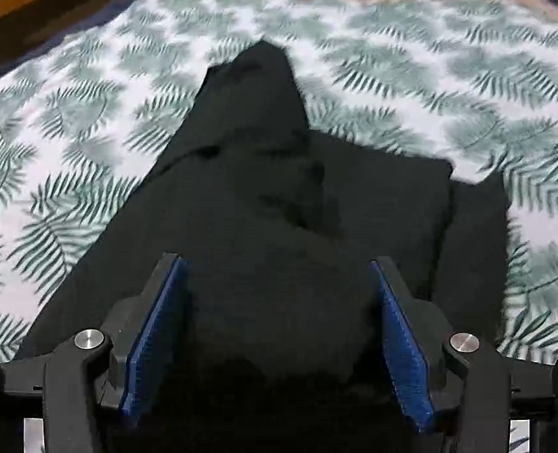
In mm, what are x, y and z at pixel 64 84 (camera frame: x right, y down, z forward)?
(-379, -236, 597)

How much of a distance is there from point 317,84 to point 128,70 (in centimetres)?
34.0

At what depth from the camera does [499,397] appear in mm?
60

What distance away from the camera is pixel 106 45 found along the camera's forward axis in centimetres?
73.5

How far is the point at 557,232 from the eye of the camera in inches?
11.63

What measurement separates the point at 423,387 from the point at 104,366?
6.3 centimetres

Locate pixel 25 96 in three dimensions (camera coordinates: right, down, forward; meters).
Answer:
(-0.463, -0.217, 0.590)

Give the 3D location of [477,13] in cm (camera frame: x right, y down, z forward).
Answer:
(43.5, -44.0, 69.5)

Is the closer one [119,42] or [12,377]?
[12,377]

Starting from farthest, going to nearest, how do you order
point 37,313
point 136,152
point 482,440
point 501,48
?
point 501,48, point 136,152, point 37,313, point 482,440

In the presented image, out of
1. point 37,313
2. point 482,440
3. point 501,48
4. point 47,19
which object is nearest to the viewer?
point 482,440

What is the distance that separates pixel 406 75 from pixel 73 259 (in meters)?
0.49

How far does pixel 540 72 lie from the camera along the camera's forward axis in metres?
0.46

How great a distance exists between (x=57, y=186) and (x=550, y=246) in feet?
1.61

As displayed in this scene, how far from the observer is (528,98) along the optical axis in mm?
436

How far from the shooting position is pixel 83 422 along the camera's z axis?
5.7cm

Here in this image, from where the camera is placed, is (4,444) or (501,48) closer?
(4,444)

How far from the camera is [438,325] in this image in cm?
8.5

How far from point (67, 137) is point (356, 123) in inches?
14.73

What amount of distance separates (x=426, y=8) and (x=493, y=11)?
15.7 centimetres

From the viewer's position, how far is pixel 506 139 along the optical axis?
39.4cm

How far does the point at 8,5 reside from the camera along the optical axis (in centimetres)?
107.2

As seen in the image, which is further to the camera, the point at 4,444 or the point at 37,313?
the point at 37,313
